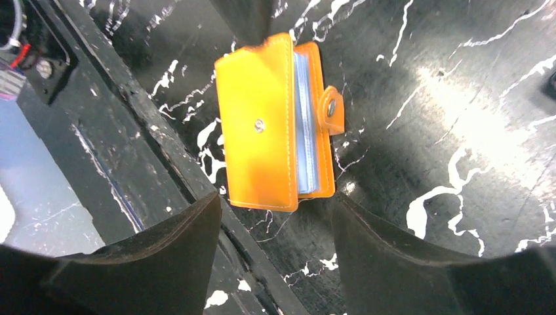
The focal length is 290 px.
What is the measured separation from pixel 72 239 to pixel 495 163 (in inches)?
15.93

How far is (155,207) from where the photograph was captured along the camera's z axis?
270 mm

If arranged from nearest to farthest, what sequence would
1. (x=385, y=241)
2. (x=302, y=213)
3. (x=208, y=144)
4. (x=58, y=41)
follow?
1. (x=385, y=241)
2. (x=302, y=213)
3. (x=208, y=144)
4. (x=58, y=41)

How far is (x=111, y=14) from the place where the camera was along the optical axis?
0.27m

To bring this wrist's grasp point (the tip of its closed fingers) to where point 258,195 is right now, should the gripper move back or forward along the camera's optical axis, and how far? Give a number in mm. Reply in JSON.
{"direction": "forward", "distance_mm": 32}

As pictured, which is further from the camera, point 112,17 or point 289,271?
point 112,17

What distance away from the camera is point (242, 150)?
0.19 metres

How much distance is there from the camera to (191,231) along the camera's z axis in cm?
9.7

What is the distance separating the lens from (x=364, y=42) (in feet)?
0.59

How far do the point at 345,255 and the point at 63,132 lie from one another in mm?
340

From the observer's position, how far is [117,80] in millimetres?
278

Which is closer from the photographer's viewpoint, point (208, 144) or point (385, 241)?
point (385, 241)

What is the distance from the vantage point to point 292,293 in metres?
0.22

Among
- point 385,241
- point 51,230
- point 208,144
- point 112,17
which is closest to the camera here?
point 385,241

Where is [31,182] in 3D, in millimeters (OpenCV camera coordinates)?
(-307, 28, 349)

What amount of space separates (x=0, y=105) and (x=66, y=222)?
0.19 metres

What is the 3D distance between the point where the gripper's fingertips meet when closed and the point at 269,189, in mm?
25

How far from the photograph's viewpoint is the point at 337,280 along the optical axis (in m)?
0.20

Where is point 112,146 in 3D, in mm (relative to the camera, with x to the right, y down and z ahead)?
(-169, -15, 287)

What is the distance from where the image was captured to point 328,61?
19.1 centimetres

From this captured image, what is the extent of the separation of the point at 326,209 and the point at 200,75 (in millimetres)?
147

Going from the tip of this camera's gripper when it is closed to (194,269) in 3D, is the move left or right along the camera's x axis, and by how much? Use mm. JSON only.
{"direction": "left", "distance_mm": 28}

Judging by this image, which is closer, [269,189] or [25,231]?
[269,189]

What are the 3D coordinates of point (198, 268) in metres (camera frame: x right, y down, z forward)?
(-0.030, 0.041, 0.107)

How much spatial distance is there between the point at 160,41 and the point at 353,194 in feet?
0.68

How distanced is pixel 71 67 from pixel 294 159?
286 mm

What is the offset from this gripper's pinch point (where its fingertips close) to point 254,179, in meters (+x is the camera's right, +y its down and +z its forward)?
(-0.014, -0.007, 0.035)
